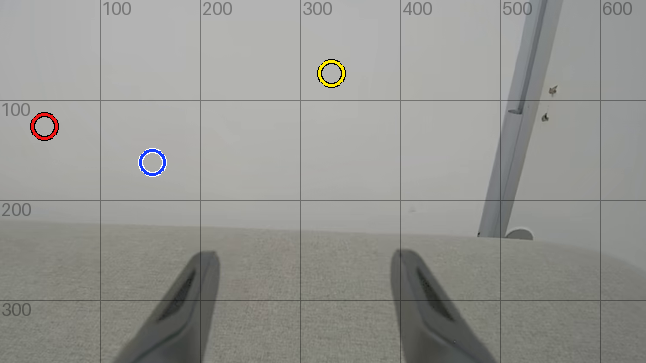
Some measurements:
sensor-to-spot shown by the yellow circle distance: 541 mm
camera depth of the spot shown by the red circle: 547 mm
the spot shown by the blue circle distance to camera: 576 mm
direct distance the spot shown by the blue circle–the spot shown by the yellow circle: 274 mm
